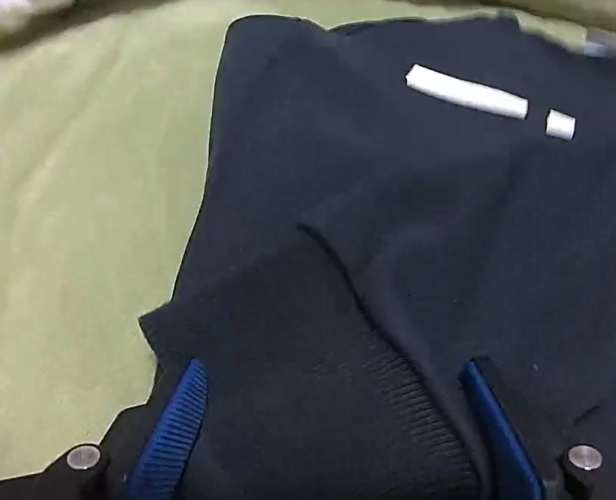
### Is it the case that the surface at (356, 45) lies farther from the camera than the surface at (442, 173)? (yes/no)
yes

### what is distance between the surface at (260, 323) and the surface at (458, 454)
5.9 cm

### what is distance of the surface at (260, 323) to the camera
11.9 cm

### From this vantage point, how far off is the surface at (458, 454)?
8.5 cm

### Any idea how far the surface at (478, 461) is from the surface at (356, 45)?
19.2 cm

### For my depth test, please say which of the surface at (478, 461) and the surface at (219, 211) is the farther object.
the surface at (219, 211)

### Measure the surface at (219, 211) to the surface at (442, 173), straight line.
7.4 cm

